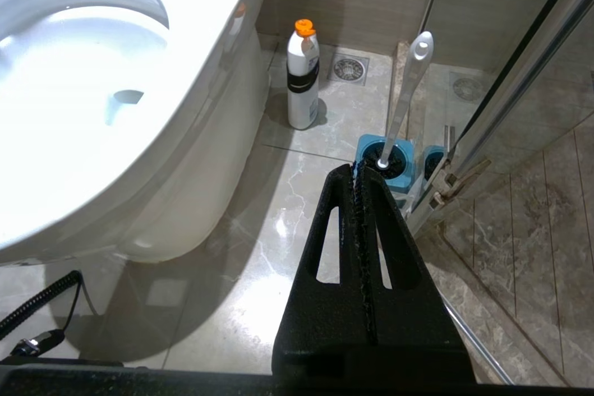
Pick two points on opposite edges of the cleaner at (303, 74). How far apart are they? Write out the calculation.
Physical span ≈ 6.2 cm
Edge pixels: (287, 74), (318, 74)
Span in the image = 318 - 287 = 31 px
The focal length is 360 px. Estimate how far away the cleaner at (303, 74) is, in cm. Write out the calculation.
Depth = focal length * physical span / span in the image = 360 * 6.2 / 31 = 72.0 cm
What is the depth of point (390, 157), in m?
0.632
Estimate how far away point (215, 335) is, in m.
0.649
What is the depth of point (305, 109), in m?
0.788
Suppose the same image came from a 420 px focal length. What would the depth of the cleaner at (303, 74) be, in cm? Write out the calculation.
Depth = focal length * physical span / span in the image = 420 * 6.2 / 31 = 84.0 cm
